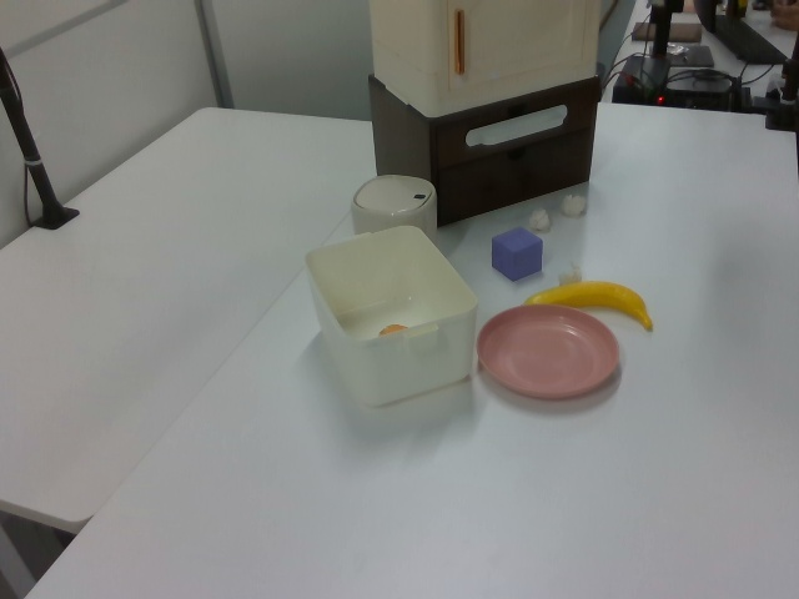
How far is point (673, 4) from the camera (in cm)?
112.2
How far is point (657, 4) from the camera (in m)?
1.04
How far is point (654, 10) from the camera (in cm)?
104.7
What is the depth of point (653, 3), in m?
1.04
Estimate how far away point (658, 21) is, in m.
1.06
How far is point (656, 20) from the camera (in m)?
1.06
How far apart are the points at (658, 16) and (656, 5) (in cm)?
1.5
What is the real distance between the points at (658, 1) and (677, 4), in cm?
9.6
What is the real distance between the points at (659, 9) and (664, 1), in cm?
1.2
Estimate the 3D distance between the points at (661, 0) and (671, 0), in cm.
10.2
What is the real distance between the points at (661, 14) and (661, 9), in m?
0.007
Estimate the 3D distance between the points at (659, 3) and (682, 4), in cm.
10.2
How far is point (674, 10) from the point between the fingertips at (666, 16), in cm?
4.4
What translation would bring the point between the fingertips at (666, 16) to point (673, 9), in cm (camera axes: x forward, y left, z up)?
3.1, -2.2, 2.2
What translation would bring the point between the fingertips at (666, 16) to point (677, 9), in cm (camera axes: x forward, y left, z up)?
2.8, -2.6, 2.1
